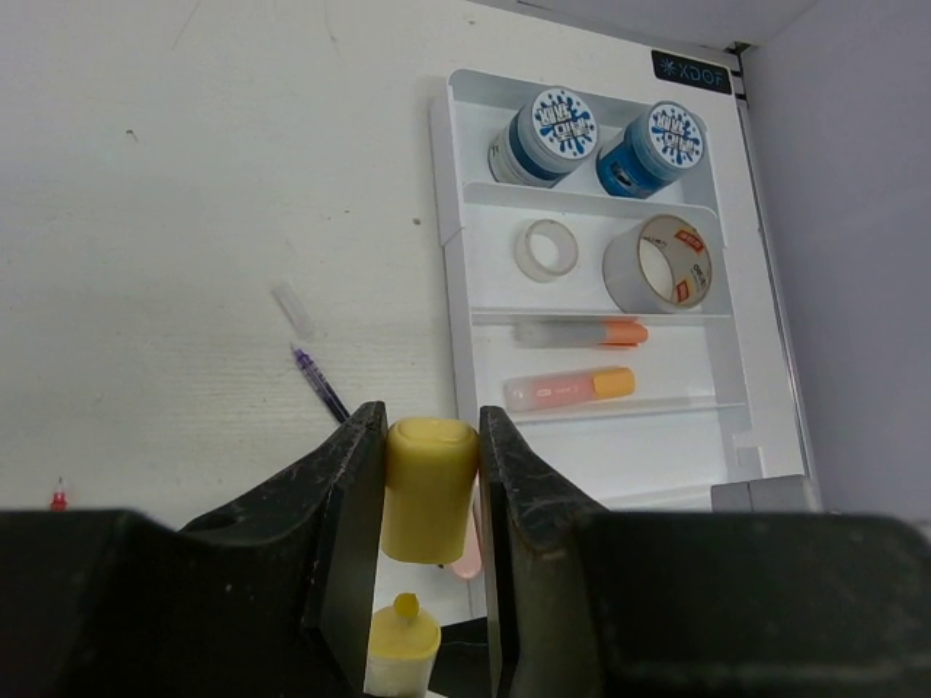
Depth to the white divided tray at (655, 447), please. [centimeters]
It's about 49.6 centimeters away.
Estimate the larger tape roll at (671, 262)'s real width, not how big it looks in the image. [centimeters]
The larger tape roll at (671, 262): about 9.5 centimeters.
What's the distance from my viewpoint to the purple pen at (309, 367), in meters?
I'd estimate 0.396 meters.
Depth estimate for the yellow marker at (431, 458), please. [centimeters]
Roughly 13.7 centimeters from the viewpoint.
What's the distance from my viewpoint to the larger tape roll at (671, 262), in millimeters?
Approximately 525 millimeters.
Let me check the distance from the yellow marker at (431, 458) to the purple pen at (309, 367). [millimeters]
277 millimeters or so.
